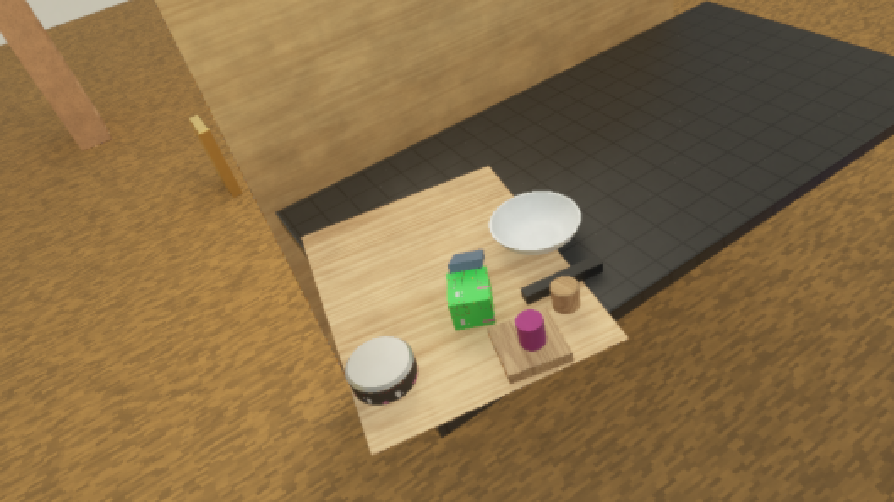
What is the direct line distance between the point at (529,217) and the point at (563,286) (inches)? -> 7.5 inches
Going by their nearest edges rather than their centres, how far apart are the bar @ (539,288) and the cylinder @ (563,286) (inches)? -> 0.3 inches
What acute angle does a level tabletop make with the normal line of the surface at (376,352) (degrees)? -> 90°
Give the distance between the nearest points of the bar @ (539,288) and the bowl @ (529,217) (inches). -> 1.4 inches
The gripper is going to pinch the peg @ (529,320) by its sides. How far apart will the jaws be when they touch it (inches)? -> 1.3 inches
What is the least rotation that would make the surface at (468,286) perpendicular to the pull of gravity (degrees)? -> 0°
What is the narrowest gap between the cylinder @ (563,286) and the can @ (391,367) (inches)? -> 7.4 inches
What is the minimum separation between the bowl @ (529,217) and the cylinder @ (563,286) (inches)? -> 2.4 inches
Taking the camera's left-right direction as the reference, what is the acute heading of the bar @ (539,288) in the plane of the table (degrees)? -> 21°
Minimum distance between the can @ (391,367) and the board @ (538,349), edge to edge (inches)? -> 3.8 inches
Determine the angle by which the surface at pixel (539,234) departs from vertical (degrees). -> 90°
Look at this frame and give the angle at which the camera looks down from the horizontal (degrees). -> 40°
